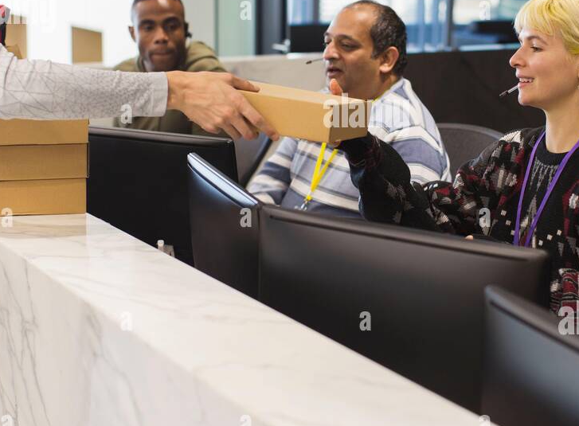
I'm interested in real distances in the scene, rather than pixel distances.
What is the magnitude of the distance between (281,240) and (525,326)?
0.48 meters

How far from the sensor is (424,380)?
134cm

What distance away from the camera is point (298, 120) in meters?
1.71

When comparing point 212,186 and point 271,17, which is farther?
point 271,17

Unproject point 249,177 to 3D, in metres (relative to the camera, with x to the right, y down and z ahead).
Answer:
(-0.14, -0.12, 3.52)

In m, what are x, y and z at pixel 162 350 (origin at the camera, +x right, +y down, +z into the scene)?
(-0.16, 0.17, 1.32)

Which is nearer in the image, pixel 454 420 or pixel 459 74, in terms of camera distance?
pixel 454 420

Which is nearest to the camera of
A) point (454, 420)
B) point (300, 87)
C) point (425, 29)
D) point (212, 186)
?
point (454, 420)

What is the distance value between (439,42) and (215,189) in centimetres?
798

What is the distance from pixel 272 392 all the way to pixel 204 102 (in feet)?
2.25

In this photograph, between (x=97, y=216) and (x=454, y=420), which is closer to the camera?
(x=454, y=420)

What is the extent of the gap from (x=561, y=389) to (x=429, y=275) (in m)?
0.31

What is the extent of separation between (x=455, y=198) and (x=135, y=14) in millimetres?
2014

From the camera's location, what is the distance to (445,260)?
1297 mm

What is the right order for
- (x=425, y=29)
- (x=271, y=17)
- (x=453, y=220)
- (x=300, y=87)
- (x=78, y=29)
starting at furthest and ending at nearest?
1. (x=425, y=29)
2. (x=78, y=29)
3. (x=271, y=17)
4. (x=300, y=87)
5. (x=453, y=220)

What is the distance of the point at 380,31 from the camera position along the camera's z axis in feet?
9.46

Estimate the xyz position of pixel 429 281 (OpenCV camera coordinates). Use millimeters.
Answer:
(180, 88, 1312)

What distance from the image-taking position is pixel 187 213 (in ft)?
7.05

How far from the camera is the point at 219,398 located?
119 centimetres

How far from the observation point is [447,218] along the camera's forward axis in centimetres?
223

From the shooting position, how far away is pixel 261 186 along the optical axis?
9.70ft

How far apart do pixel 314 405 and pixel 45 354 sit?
694 mm

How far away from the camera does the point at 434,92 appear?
4484 millimetres
